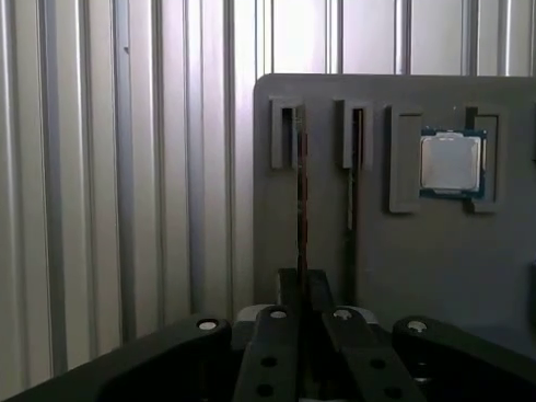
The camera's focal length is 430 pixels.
Question: What's the camera depth reading for the square silver processor chip, in centimetres? Answer in JSON.
Answer: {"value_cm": 23.1}

Question: 7 centimetres wide hole, the square silver processor chip pass or not
Answer in JSON.
Answer: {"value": true}

